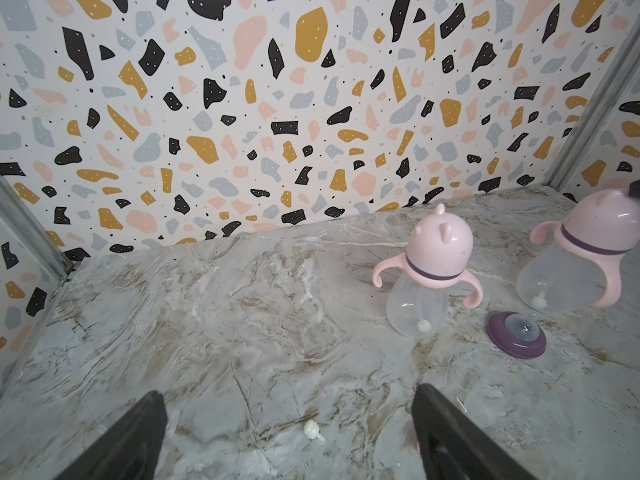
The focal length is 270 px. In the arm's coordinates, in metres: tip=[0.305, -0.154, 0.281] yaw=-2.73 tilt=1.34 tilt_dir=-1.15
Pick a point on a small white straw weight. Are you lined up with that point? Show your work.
Small white straw weight: at (309, 429)
Where the gripper would land if lowered vertically: below the picture
Error right in the picture: about 0.016 m
Error up in the picture: about 0.076 m
Picture right, in the arm's axes = (cos(yaw), sin(yaw)) = (cos(-2.73), sin(-2.73)) = (-0.916, -0.400)
Picture up, in the arm's axes = (-sin(yaw), cos(yaw)) = (0.400, -0.916)
Move = error right * picture right + error up * picture up = 0.016 * (-0.916, -0.400) + 0.076 * (0.400, -0.916) = (0.016, -0.076) m
Goal = tip + move = (0.305, -0.154) + (0.016, -0.076) = (0.321, -0.230) m
Distance to move = sqrt(0.016^2 + (-0.076)^2) = 0.078 m
Lined up (within 0.02 m)? 0.078 >= 0.02, so no
